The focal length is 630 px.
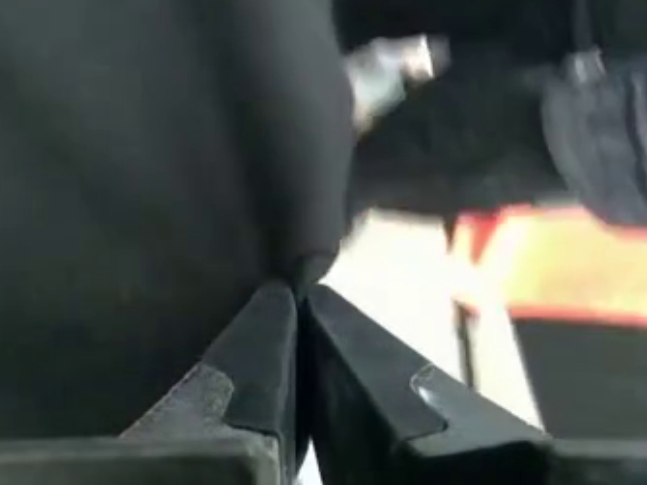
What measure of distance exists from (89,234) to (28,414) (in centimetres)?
3.6

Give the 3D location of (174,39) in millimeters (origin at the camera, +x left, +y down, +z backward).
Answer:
(32, -43, -128)

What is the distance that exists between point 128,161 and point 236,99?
0.086 feet

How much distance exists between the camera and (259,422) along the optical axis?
0.062 metres

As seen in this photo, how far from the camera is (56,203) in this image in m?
0.120

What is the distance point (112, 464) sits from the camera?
35 millimetres

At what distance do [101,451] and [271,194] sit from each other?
96 millimetres

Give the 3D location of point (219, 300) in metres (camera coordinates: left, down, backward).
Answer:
(0.022, 0.012, -0.128)

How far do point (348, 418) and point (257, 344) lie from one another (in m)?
0.014

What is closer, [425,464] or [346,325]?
[425,464]

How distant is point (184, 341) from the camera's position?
126 millimetres

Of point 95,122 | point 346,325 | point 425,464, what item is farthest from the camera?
point 95,122

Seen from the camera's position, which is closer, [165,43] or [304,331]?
[304,331]

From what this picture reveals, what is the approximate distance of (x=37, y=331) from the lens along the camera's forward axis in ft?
0.380

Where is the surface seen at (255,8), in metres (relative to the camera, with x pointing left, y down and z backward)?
(0.014, -0.049, -0.128)

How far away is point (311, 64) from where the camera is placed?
0.131 metres

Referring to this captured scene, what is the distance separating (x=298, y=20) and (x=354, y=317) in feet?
0.230

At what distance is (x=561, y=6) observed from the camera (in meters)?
0.623

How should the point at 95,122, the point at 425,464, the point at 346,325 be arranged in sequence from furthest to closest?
the point at 95,122, the point at 346,325, the point at 425,464

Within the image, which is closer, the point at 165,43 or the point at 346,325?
the point at 346,325

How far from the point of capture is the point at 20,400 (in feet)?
0.367

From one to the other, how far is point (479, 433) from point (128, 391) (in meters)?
0.080

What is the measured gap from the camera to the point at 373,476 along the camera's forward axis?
2.67 inches
